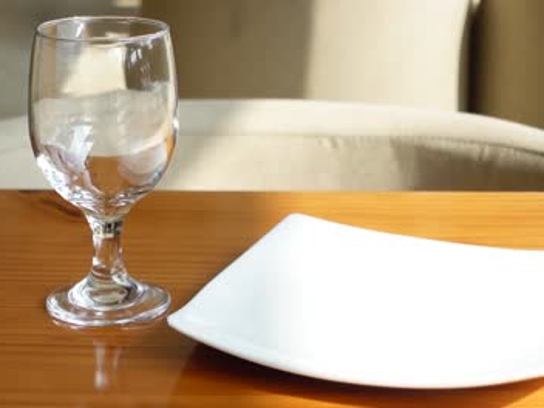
<question>What's the range from the camera to the empty glass at [104, 144]? Report lengths in millimeters. No need to be exact. Format: JSON</question>
<answer>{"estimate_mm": 941}</answer>
<question>What's the length of the vector from the glass rim at [127, 39] to the empty glass at [104, 144]? Report lengths in millimeters. No need to be exact. Format: JSON</question>
<answer>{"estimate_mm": 57}</answer>
<question>Camera distance of the glass stem? Report lengths in millimeters. No need to be exact. Format: JSON</question>
<answer>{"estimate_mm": 980}</answer>
<question>How far into the scene is the glass foot, counting from the camera? Report lengths in millimeters. No need to be exact. Format: JSON</question>
<answer>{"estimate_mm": 969}</answer>
<question>At what distance from the camera does the glass rim appear? Report lengths in millimeters. No need to be exact. Format: JSON</question>
<answer>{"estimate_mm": 924}</answer>
<question>Report the depth value at the spot at pixel [110, 234]. Report lengths in millimeters. No need to be exact. Format: JSON</question>
<answer>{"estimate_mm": 975}</answer>
<question>Estimate how far the spot at pixel [129, 51] lies from the glass stem at [107, 251] in the physical scene. Report lengths in millimeters. No need to be exact. Format: JSON</question>
<answer>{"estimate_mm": 117}</answer>
<question>i need the depth for the spot at pixel [189, 348]
Report lengths in millimeters. No need to be exact. Format: JSON</question>
<answer>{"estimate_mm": 919}</answer>
